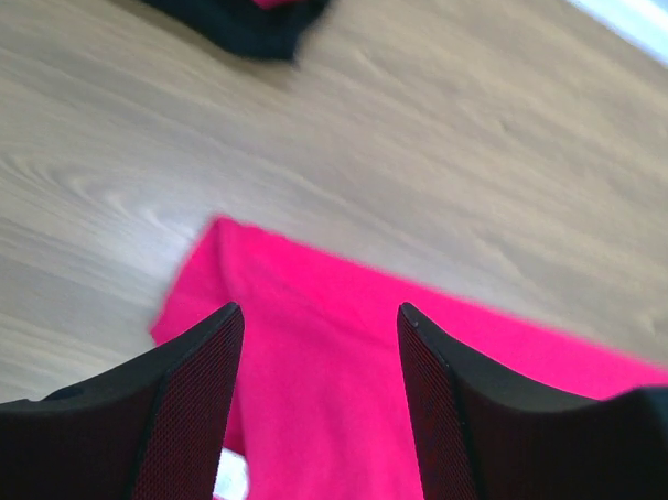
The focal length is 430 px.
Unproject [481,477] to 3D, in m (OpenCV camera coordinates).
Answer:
(0.022, 0.034, 0.063)

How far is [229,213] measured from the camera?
28.9 centimetres

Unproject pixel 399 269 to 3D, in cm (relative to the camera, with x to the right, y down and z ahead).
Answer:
(4.8, 1.4, 31.6)

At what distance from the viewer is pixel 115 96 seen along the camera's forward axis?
27.6 cm

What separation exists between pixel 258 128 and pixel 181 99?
0.053 m

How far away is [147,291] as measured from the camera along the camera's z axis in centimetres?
27.1

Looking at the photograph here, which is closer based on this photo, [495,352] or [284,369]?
[284,369]

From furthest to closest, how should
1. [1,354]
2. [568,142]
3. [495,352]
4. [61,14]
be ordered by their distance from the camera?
[568,142], [495,352], [61,14], [1,354]

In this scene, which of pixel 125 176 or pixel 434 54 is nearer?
pixel 125 176

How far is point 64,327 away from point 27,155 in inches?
4.19

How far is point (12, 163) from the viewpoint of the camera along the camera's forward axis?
0.258m

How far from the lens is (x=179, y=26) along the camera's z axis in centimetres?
29.1

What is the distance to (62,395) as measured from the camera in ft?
0.236

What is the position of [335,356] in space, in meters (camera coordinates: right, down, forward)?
(0.001, 0.073, 0.295)

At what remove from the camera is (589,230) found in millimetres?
364

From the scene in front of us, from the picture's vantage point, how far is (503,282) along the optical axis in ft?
1.109

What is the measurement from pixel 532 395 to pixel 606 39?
0.440 metres

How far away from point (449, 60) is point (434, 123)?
5.5 centimetres

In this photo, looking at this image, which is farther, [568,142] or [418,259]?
[568,142]

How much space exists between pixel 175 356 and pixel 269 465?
0.718 feet

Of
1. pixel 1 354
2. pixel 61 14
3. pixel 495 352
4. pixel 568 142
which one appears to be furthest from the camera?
pixel 568 142

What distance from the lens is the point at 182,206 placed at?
11.06 inches

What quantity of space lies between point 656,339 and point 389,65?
0.330 metres
